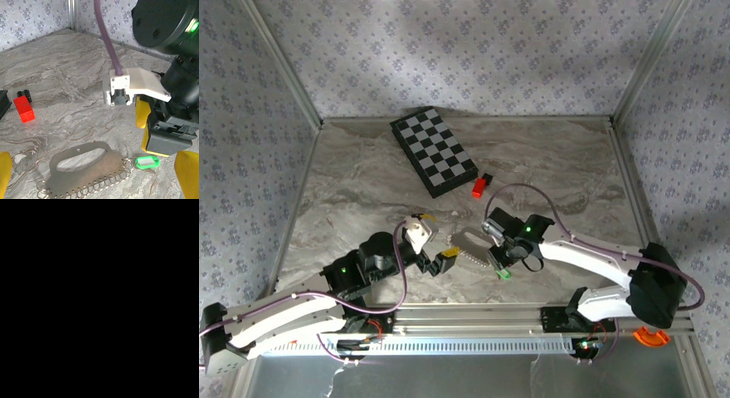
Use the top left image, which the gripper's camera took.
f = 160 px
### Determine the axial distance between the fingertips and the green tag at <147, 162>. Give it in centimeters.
16.2

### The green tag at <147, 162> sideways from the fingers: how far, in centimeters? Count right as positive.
+10.7

